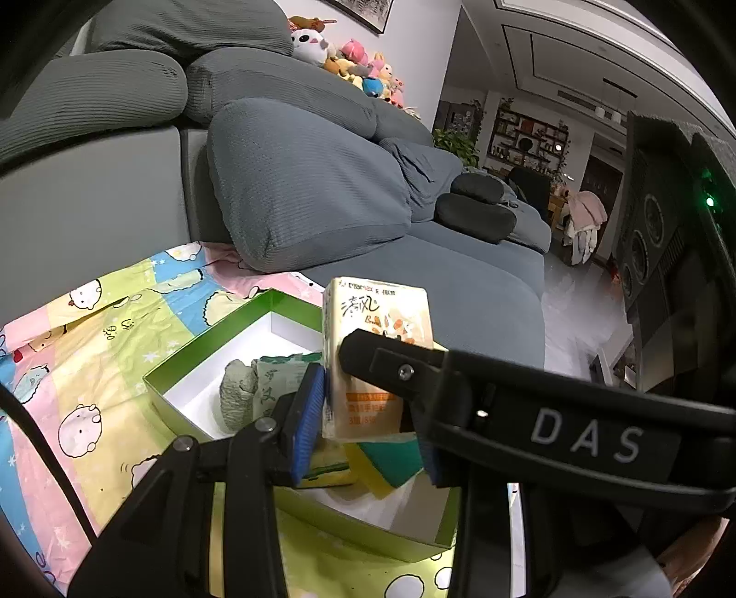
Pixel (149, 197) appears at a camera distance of 0.395 m.
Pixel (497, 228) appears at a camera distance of 1.110 m.
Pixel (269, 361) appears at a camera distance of 0.224 m.
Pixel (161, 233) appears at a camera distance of 0.437 m.
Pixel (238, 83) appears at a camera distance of 0.425 m.
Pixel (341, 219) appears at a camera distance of 0.565 m.
